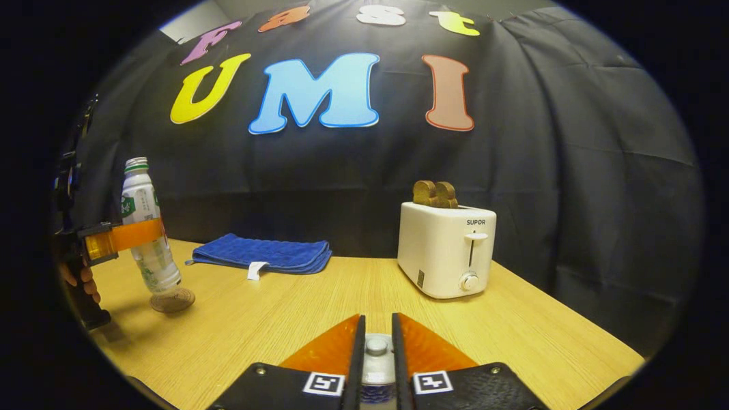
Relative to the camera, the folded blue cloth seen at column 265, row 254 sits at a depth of 462 mm.
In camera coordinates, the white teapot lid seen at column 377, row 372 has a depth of 73 mm.
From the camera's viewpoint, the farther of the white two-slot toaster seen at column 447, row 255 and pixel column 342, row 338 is the white two-slot toaster seen at column 447, row 255.
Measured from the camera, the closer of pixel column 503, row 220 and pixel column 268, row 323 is pixel column 268, row 323.
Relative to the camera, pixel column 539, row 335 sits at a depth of 159 mm.
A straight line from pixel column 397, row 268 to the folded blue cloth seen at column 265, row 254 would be 313 mm long.
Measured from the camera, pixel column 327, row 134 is 530 mm away.
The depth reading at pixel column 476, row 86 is 544 mm.
